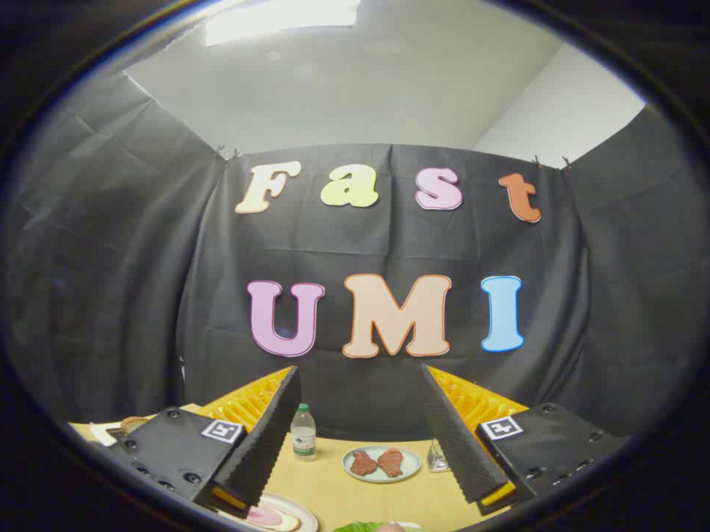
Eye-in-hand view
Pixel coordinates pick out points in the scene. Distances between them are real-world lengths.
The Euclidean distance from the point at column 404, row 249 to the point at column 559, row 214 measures 71.1cm.
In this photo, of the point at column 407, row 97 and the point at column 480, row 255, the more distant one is the point at column 407, row 97.
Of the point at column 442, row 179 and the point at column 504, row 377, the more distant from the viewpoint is the point at column 442, row 179.
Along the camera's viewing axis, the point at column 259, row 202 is 93.2cm out.
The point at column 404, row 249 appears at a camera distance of 78.9cm.
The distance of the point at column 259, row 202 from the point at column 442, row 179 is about 75.1cm.
